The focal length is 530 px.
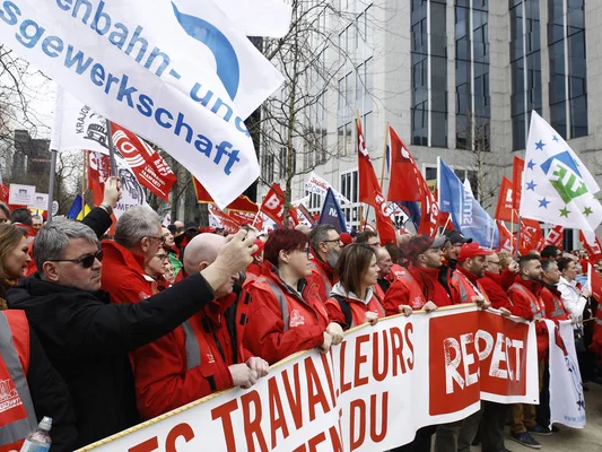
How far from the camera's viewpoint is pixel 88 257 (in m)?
2.28

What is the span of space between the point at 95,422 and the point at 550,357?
17.2ft

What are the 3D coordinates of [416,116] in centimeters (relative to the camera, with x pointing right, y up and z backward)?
(664, 628, -3086)

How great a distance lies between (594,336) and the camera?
7179mm

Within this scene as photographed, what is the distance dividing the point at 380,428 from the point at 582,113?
28664 mm

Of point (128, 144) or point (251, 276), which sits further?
point (128, 144)

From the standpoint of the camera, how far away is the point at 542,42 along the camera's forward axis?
3023cm

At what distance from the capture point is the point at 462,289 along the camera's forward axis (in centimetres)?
504

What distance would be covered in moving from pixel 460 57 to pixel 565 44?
5.80 meters

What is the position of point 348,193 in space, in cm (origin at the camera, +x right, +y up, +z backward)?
(293, 199, -3303)

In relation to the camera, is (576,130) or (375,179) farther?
(576,130)

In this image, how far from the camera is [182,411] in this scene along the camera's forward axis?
85.3 inches

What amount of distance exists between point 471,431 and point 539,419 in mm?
2074

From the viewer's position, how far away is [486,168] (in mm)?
31763

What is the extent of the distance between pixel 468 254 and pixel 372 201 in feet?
7.85

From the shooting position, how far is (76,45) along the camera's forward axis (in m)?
2.75

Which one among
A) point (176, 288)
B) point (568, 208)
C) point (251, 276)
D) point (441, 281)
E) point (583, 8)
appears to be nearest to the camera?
point (176, 288)

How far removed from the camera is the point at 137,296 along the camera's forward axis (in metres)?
2.70

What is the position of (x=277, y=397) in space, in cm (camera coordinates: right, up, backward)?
(-12, -85, -264)

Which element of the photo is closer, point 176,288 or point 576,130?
point 176,288

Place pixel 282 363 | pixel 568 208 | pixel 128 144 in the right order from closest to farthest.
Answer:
pixel 282 363, pixel 128 144, pixel 568 208

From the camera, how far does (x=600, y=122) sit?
26031 mm

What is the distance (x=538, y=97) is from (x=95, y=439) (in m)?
32.8
